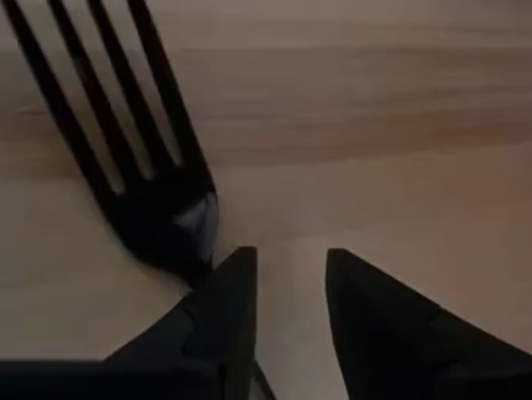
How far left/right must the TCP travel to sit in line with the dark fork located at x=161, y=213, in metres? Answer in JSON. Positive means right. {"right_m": -0.030}
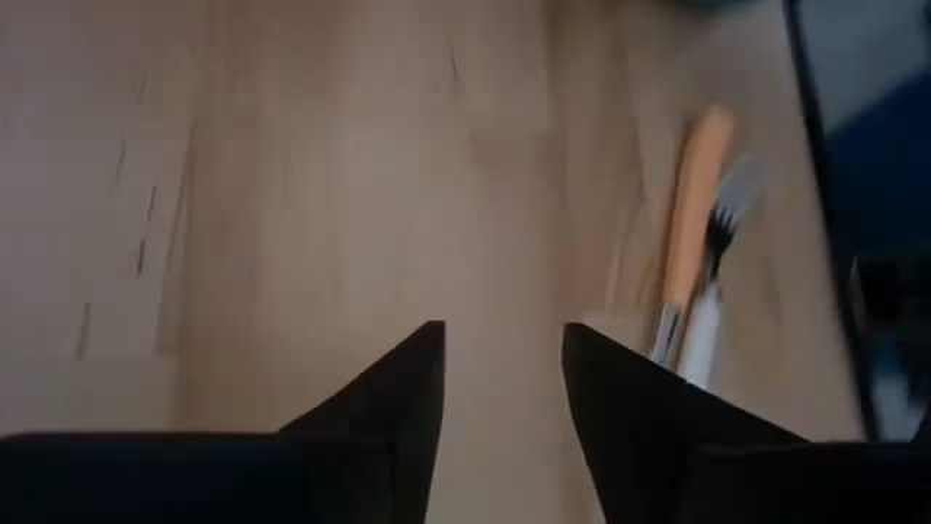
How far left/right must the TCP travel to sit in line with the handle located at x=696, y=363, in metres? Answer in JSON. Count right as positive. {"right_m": 0.091}
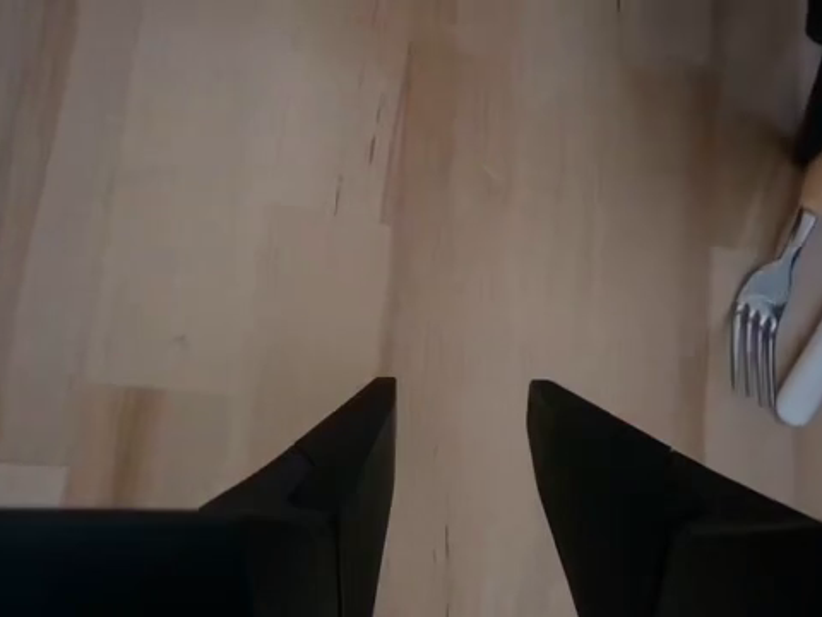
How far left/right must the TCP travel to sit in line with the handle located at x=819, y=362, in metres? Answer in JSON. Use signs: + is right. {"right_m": 0.161}
